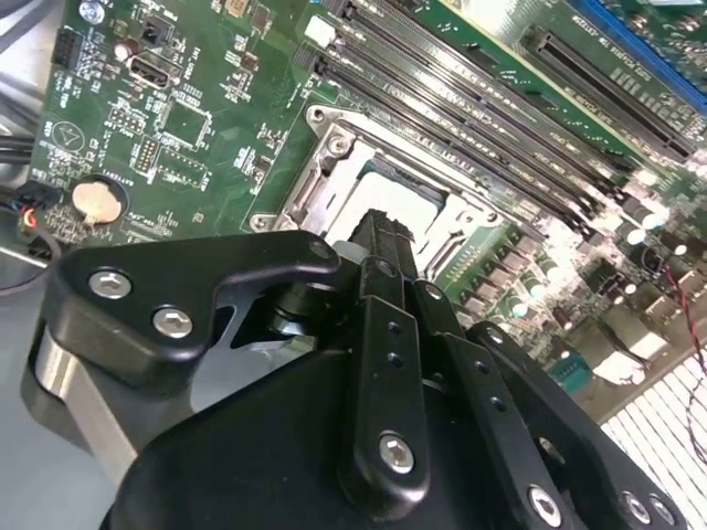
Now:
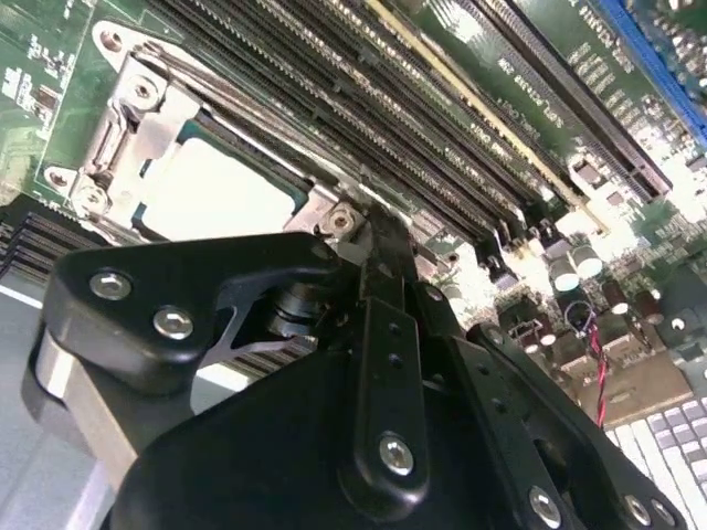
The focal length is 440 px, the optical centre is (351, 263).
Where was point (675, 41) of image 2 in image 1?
[686, 51]
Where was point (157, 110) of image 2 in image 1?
[346, 158]
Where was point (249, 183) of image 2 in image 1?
[405, 199]
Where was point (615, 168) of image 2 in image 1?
[654, 142]
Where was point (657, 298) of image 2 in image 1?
[703, 241]
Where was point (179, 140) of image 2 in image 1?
[358, 177]
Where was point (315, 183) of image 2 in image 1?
[450, 193]
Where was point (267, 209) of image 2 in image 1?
[417, 217]
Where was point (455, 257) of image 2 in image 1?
[548, 236]
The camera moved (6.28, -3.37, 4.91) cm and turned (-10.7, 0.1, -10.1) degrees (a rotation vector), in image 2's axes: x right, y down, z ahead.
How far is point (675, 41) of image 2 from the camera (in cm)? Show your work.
Match in image 1: (686, 51)
Lens distortion: small
Without the rotation = (686, 51) rotated by (10.7, -0.1, 10.1) degrees = (762, 12)
Shift in x = 762 - 675 = 87 px
Pixels from centre = 762 - 351 = 411 px
Depth = (focal length * move right - pixels from centre * move ahead) / shift = (440 * 6.28 - 411 * 4.91) / 87 = (2763.2 - 2018.01) / 87 = 745.19 / 87 = 8.6 cm
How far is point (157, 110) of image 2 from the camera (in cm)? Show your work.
Match in image 1: (346, 158)
Lens distortion: small
Without the rotation = (346, 158) rotated by (10.7, -0.1, 10.1) degrees = (372, 67)
Shift in x = 372 - 157 = 215 px
Pixels from centre = 372 - 351 = 21 px
Depth = (focal length * move right - pixels from centre * move ahead) / shift = (440 * 6.28 - 21 * 4.91) / 215 = (2763.2 - 103.11) / 215 = 2660.09 / 215 = 12.4 cm
